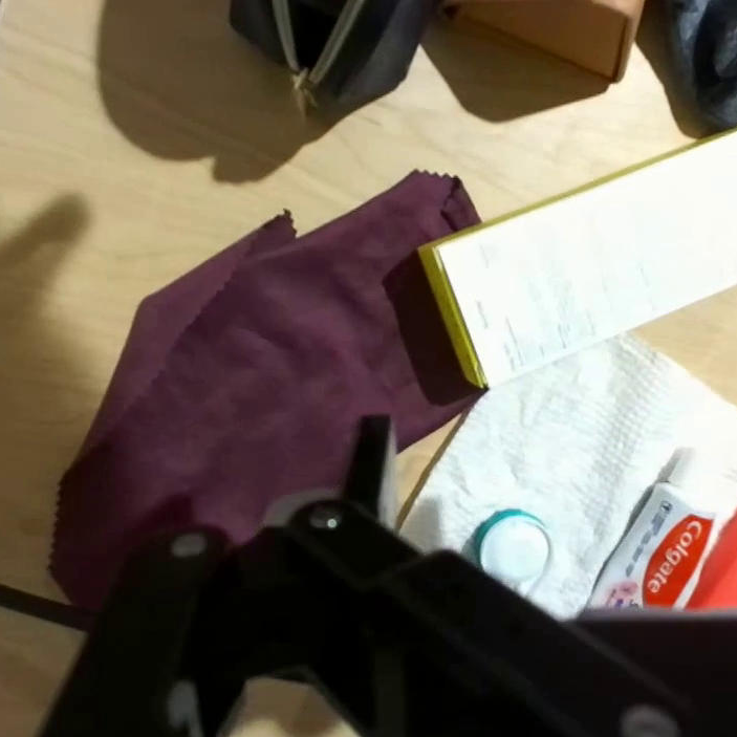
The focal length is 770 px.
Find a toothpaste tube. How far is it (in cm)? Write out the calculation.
Pixel: (649, 557)
Opposite edges: (634, 519), (705, 558)
Apparent size = √((705 − 634)² + (558 − 519)²) = 81 px
Physical size ≈ 3.3 cm
Depth = focal length × physical size / apparent size = 770 × 3.3 / 81 = 31.4 cm
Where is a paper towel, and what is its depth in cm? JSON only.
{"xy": [575, 433], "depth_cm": 30.6}
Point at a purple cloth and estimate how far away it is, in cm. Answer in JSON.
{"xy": [271, 378], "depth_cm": 27.7}
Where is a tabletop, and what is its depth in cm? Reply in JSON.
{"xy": [39, 129], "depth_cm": 25.3}
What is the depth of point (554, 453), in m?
0.31
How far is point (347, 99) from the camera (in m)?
0.27
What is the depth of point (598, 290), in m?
0.27
